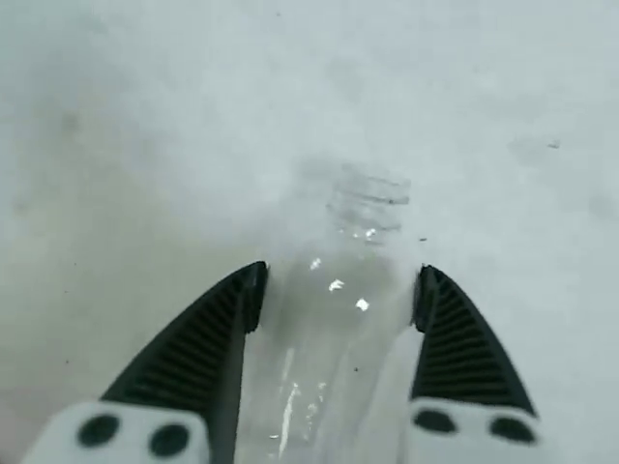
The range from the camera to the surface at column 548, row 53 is 0.122 m.
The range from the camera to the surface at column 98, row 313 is 0.164 m.
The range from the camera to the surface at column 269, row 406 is 0.160 m.
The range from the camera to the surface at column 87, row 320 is 0.166 m.
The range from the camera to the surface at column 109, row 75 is 0.137 m.
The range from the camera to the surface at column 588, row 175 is 0.132 m.
